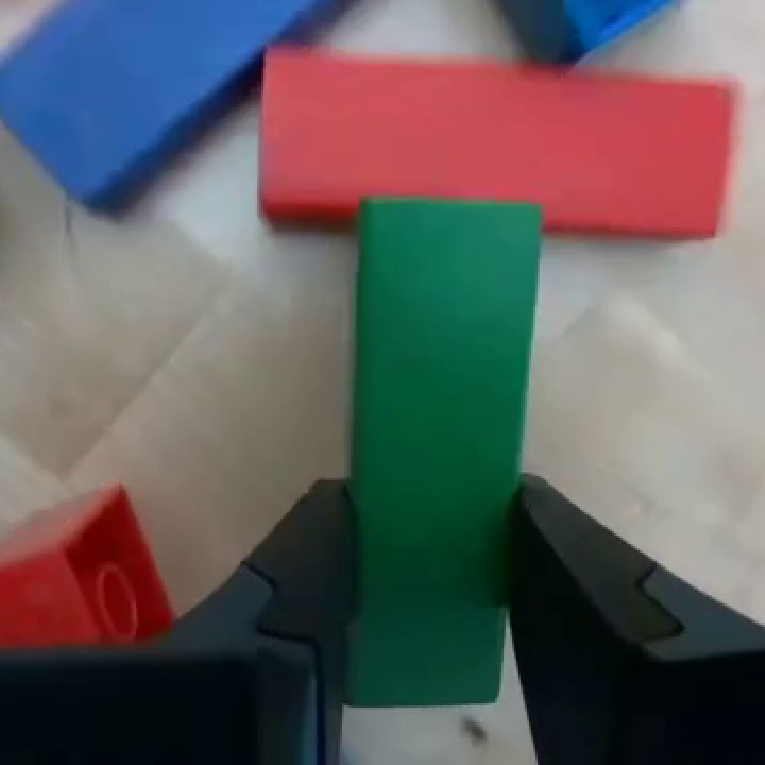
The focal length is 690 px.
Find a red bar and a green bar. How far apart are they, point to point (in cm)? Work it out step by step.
Red bar: pixel (498, 139), depth: about 10.5 cm
Green bar: pixel (447, 404), depth: about 9.3 cm
Difference across the image: about 4.1 cm
Depth difference = 10.5 - 9.3 = 1.2 cm
Total distance = sqrt(difference across the image^2 + depth difference^2) = sqrt(4.1^2 + 1.2^2) = 4.3 cm
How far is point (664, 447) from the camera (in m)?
0.130
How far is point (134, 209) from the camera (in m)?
0.118
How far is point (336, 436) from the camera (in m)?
0.126
